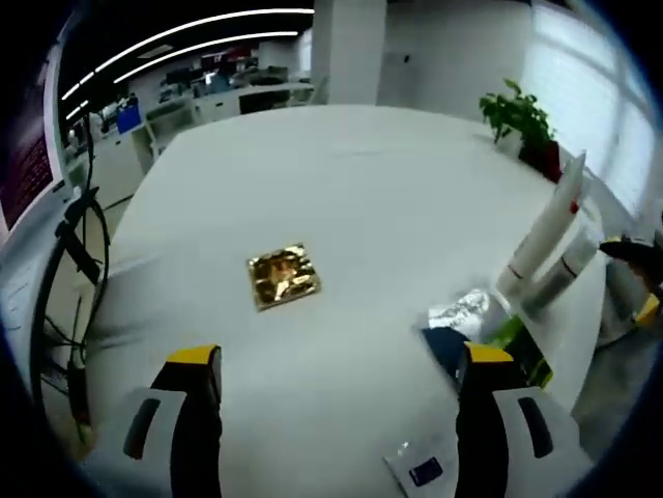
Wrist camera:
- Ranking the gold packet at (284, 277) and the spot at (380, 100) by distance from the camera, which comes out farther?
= spot at (380, 100)
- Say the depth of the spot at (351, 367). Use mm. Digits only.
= 153
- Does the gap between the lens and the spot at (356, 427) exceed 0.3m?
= No.
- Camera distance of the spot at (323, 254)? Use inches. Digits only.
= 9.2
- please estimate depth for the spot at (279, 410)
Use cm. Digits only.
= 12.5
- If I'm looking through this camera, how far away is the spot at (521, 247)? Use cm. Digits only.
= 17.3
